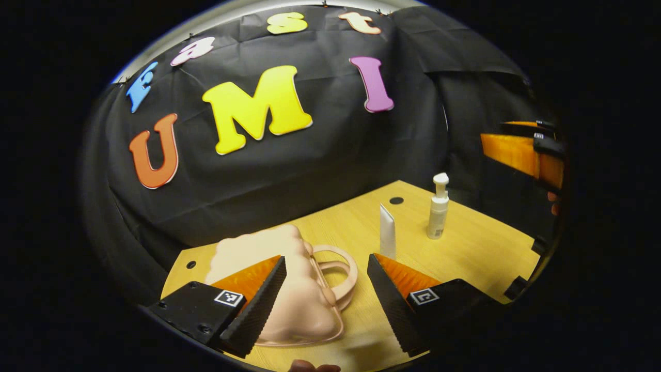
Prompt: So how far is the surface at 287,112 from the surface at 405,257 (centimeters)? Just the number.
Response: 61.3

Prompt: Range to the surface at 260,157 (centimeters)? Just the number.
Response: 52.2

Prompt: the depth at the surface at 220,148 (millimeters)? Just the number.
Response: 463

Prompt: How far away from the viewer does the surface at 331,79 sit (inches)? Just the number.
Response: 20.1

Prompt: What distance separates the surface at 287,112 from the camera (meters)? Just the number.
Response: 0.506

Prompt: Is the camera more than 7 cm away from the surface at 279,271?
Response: yes

